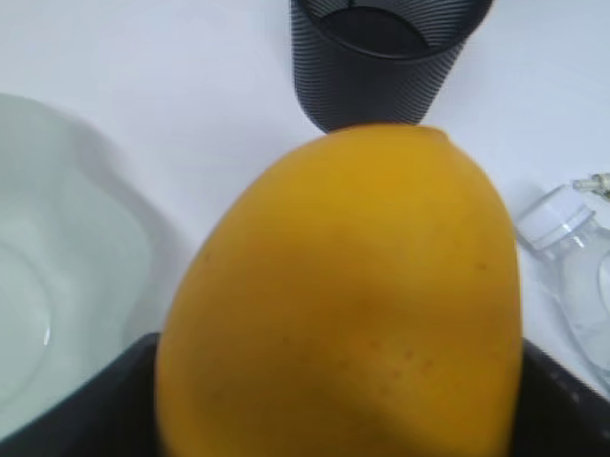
Operator: Tell me how to nudge the arm so it's aiming right at the yellow-orange mango seen at [343, 337]. (Unit: centimeters)
Robot: right: 0, up: 3
Operator: my fingertips and the pale green ruffled plate seen at [20, 313]: how far apart, in centimeters? Digits only.
Robot: 22
